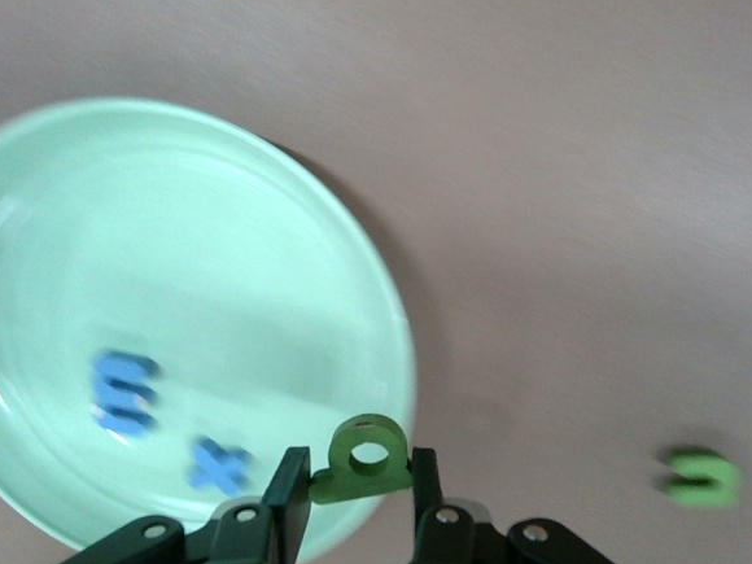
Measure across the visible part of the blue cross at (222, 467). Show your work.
Physical span ≈ 2.2 cm
Edges: (196, 462), (244, 472)
Span in pixels = √((244 - 196)² + (472 - 462)²) = 49 px
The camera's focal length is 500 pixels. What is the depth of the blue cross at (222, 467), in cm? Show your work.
Distance = focal length × physical span / span in pixels = 500 × 2.2 / 49 = 22.4 cm
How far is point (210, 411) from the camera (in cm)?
22.3
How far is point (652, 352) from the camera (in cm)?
20.4
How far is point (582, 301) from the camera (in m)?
0.201
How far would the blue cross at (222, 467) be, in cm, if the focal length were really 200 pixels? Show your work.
Distance = focal length × physical span / span in pixels = 200 × 2.2 / 49 = 9.0 cm
